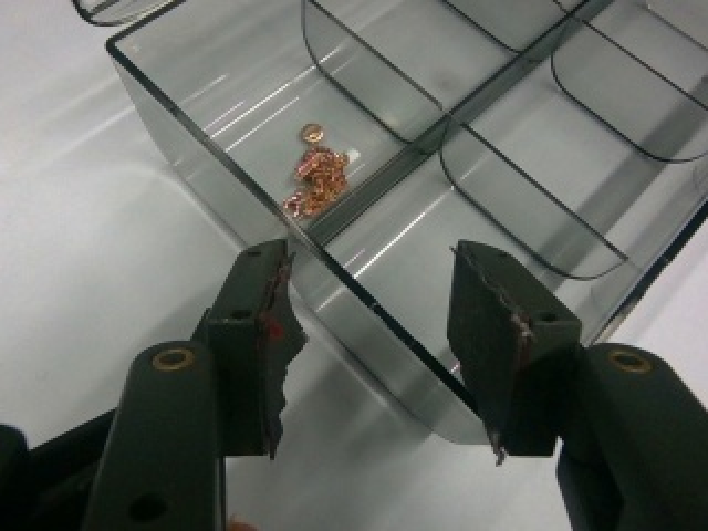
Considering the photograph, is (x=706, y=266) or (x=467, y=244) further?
(x=706, y=266)

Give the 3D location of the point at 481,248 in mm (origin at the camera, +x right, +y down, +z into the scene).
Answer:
(23, -3, 90)

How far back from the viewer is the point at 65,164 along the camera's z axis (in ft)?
0.475

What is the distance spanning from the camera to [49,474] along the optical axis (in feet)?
0.187

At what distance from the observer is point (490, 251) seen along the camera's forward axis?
8.9 cm

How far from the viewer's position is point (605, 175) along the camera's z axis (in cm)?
16.2

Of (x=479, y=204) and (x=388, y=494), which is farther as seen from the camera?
(x=479, y=204)

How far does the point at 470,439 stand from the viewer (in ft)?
0.344

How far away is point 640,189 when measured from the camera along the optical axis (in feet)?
0.530

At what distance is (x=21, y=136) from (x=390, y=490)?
15.4cm

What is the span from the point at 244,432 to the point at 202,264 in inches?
3.06

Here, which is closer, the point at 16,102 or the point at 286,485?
the point at 286,485

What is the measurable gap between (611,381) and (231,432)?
52 millimetres

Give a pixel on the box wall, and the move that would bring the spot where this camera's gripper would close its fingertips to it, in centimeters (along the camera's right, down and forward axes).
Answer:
(191, 142), offset (-4.1, -3.0, -0.4)

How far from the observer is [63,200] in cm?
14.0

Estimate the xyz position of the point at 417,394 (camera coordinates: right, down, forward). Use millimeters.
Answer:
(14, 29, 110)

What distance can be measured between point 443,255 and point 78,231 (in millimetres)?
109

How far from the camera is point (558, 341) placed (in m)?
0.068
